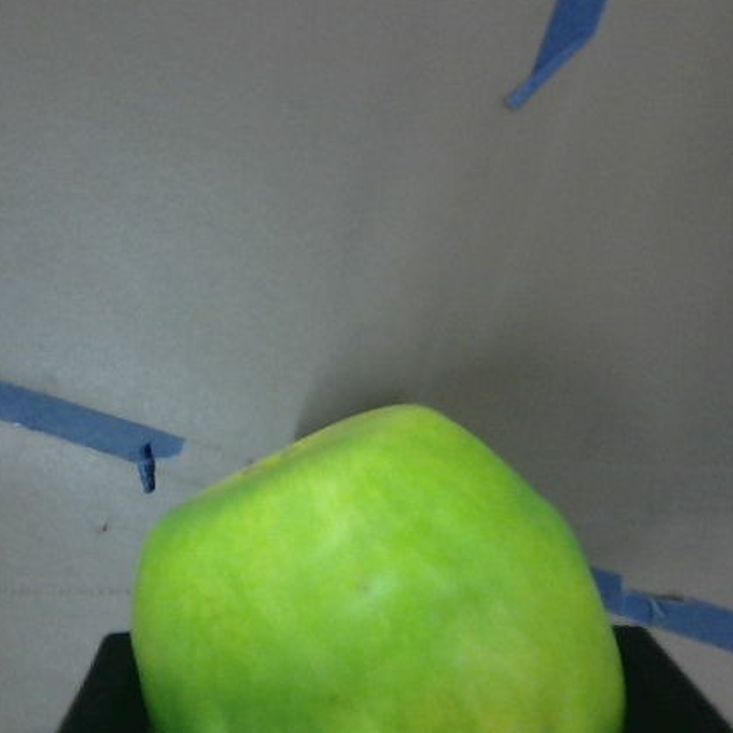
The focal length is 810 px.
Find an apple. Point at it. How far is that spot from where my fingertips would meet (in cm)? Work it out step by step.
Where the fingertips would meet: at (371, 655), depth ≈ 16.0 cm
Apple: at (368, 608), depth ≈ 12.3 cm
Forward = object depth - fingertip depth = 12.3 - 16.0 = -3.7 cm
Right of the fingertips ≈ -0.3 cm
Down from the fingertips ≈ -2.0 cm
Distance = sqrt(forward^2 + right^2 + down^2) = sqrt((-3.7)^2 + (-0.3)^2 + (-2.0)^2) = 4.2 cm
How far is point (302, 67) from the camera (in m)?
0.178
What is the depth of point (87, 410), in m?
0.199
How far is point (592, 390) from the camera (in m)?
0.184
